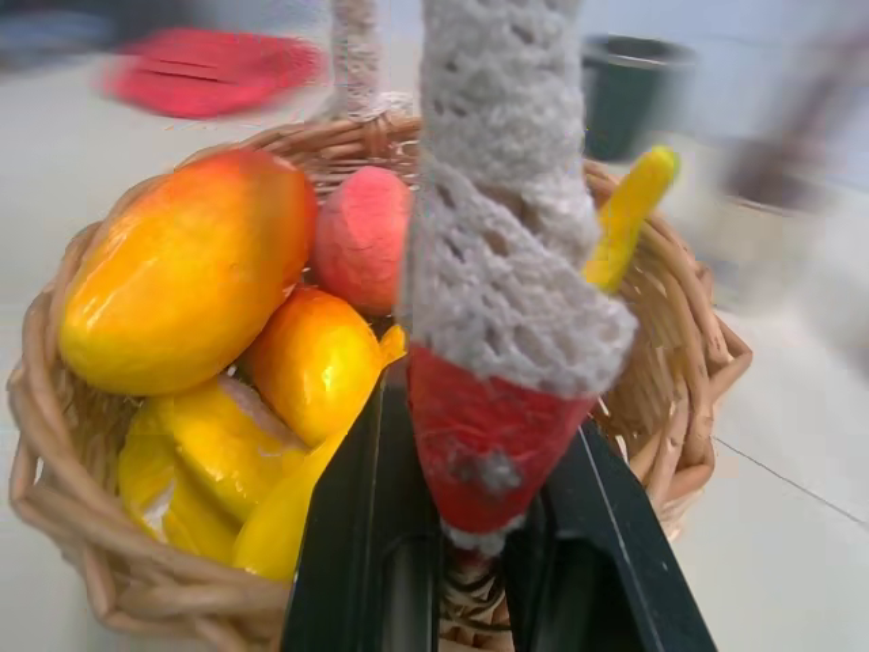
[request] Give an estimate of the overall length of the mango near <183, 285>.
[reply] 9.4 cm
[request] What's the depth of the mango near <183, 285> in this frame?
[reply] 14.9 cm
[request] Would you mind estimating how wide the mango near <183, 285> is?
[reply] 5.3 cm
